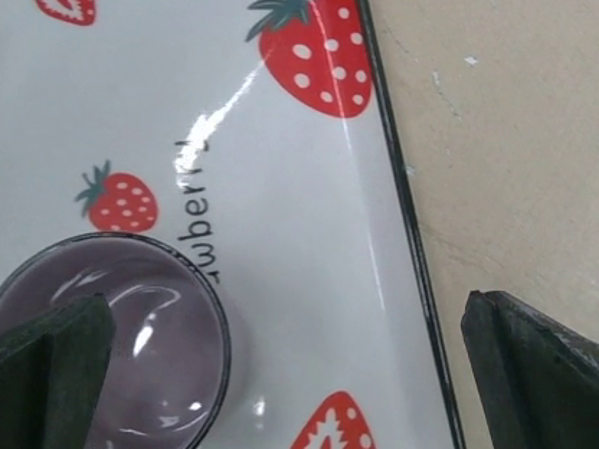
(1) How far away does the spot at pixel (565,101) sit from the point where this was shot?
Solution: It's about 321 mm away.
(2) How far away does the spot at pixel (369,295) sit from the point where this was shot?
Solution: It's about 300 mm away.
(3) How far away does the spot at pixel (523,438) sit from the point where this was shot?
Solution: It's about 116 mm away.
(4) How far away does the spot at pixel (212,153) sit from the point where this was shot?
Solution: It's about 317 mm away.
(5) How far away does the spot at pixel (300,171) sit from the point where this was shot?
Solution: It's about 313 mm away.
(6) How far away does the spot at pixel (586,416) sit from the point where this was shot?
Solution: It's about 89 mm away.
